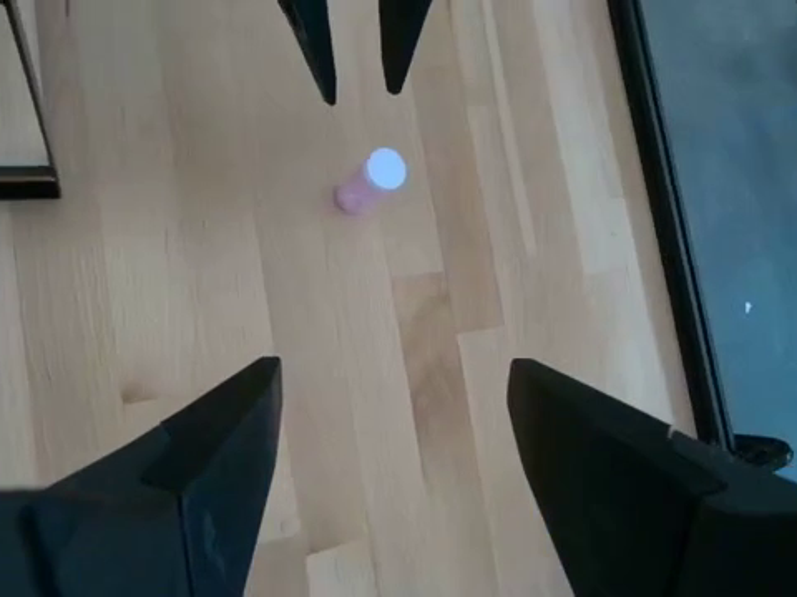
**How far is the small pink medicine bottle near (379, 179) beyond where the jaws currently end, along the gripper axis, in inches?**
9.4

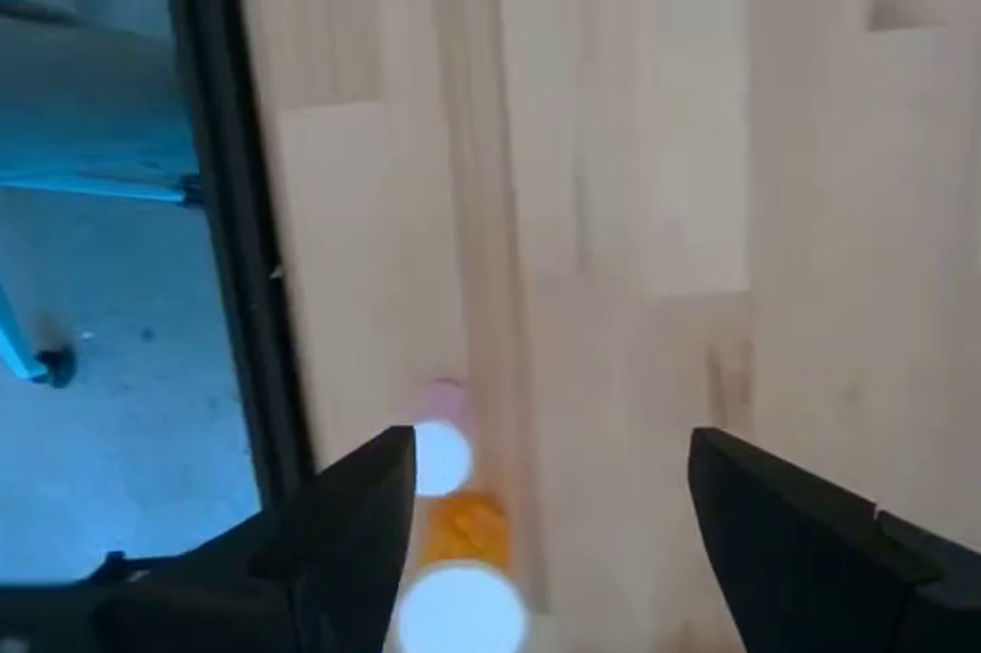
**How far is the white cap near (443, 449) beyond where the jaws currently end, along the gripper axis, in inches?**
3.5

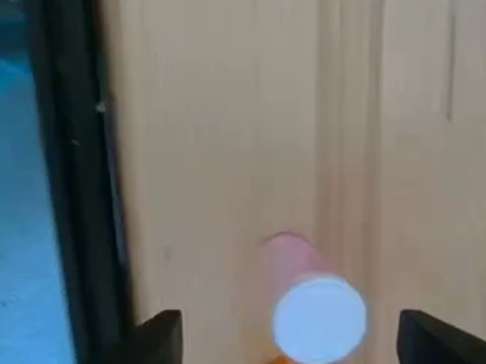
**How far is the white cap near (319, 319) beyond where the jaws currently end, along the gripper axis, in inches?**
1.1

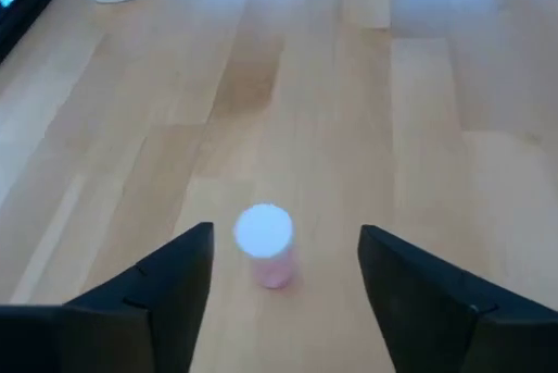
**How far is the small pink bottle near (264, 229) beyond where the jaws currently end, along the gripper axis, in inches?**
1.8

